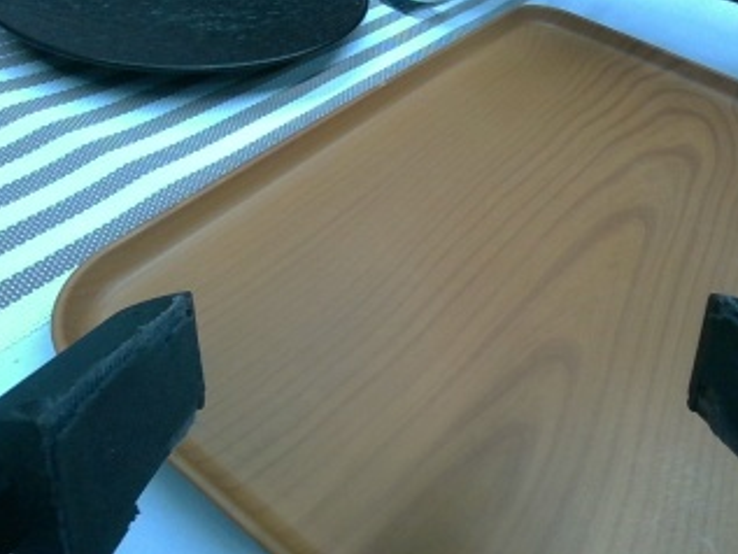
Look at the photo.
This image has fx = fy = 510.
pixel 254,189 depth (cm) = 21
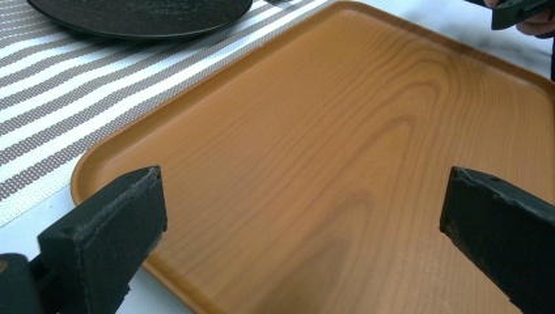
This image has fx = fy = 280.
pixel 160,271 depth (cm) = 13
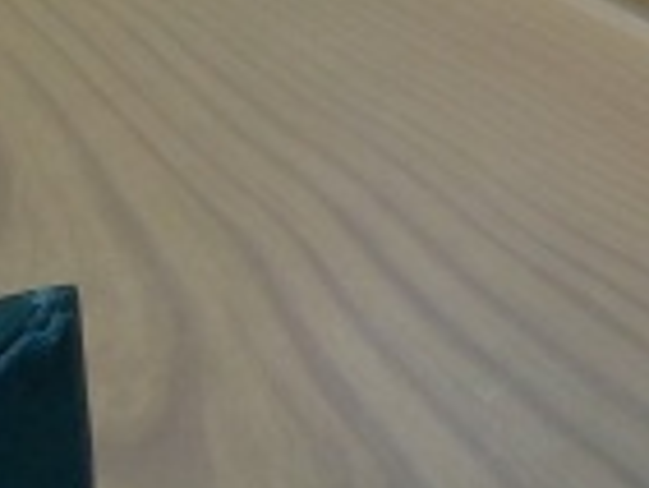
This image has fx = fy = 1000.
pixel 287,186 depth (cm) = 20
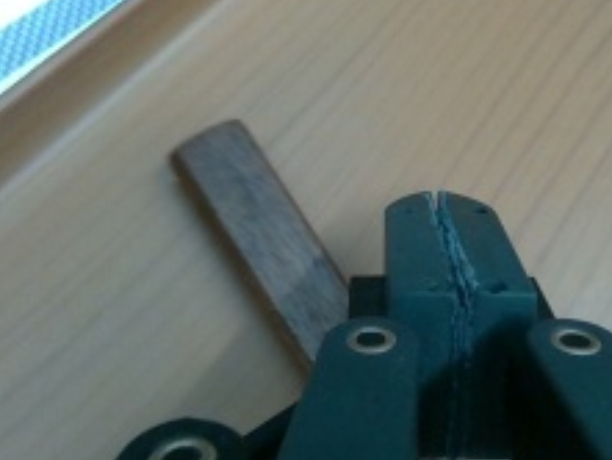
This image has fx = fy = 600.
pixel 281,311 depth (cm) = 11
